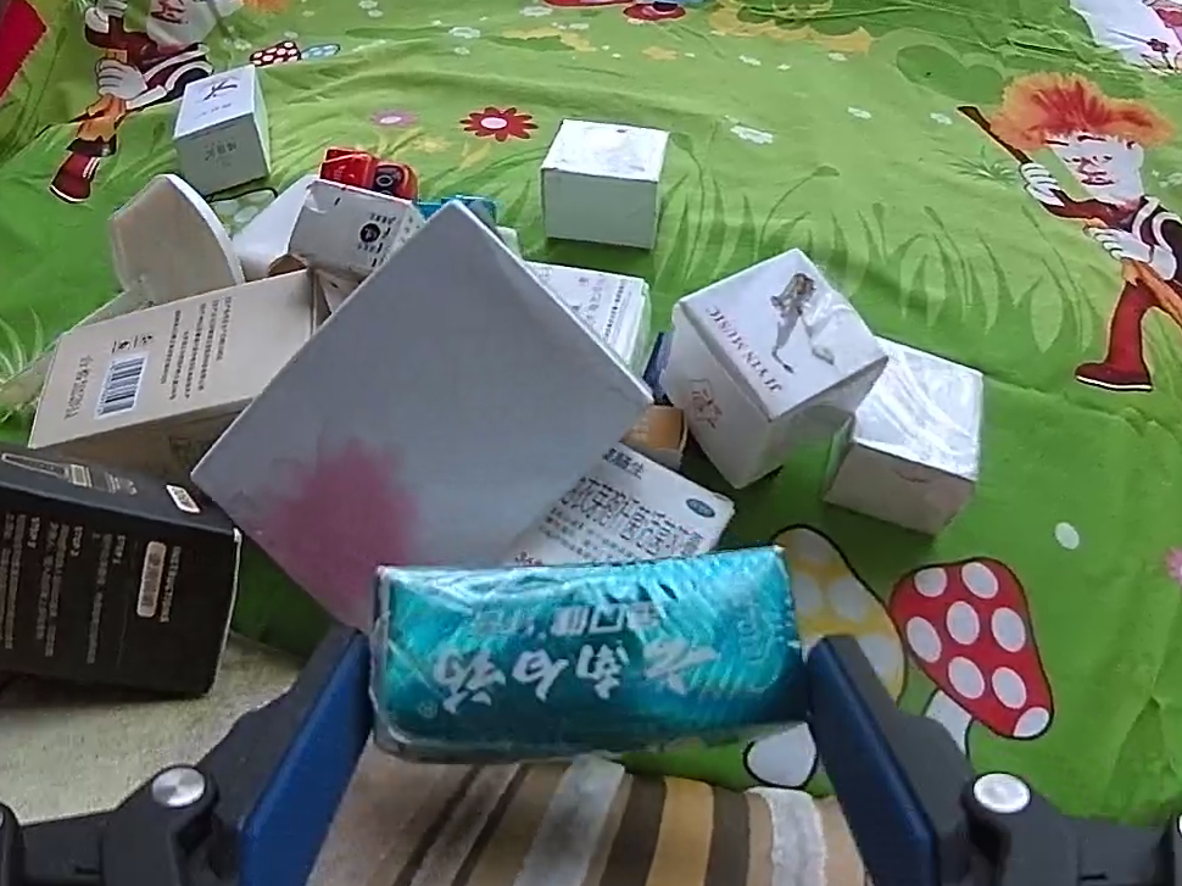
What is the depth value of the teal pack at (590, 652)?
Answer: 0.113 meters.
Does the teal pack at (590, 652) measure less than 0.05 meters from side to side?
Answer: Yes.
Is the grey box at (425, 414) or the green cartoon cloth at (1071, 439) the nearer one?
Answer: The grey box.
